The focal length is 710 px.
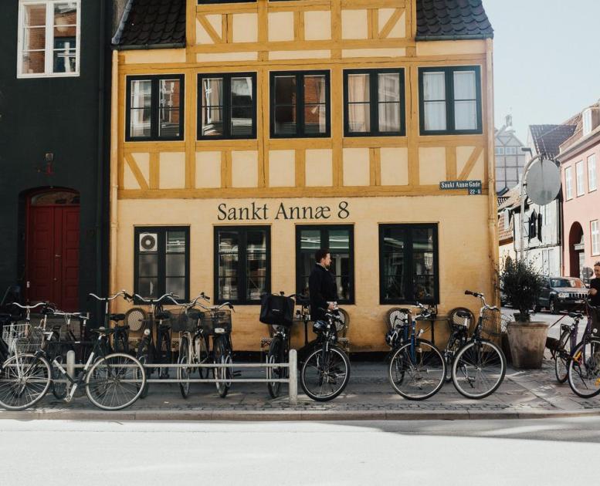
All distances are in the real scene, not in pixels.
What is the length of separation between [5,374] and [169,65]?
7537 millimetres

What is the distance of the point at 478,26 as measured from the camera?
14.2 metres

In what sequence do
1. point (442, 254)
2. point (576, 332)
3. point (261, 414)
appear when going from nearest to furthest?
point (261, 414), point (576, 332), point (442, 254)

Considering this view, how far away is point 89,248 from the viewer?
14.5 m

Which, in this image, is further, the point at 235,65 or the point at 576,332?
the point at 235,65

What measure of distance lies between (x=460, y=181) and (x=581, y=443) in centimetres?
765

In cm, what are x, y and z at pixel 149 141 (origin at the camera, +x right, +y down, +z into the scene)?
(-310, -209, 1466)

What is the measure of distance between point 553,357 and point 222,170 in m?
7.26

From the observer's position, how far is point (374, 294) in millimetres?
14117

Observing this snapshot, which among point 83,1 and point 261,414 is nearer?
point 261,414

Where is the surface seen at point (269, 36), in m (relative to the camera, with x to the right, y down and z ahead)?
(-0.62, -4.22, 14.54)

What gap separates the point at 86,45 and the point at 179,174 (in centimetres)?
344

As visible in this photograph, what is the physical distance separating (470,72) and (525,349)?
5660 millimetres

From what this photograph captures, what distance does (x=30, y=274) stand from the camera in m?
15.0

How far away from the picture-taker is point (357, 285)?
14.1 m

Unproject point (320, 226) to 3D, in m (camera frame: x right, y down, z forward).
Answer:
(0.40, -0.33, 14.34)

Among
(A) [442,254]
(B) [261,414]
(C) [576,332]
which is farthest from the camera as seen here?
(A) [442,254]

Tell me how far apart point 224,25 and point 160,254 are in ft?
16.0

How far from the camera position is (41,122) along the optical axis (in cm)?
1488

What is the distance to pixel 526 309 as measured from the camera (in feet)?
41.6

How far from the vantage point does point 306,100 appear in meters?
14.6

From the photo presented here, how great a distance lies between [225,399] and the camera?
9930mm

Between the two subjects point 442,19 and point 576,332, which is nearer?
point 576,332
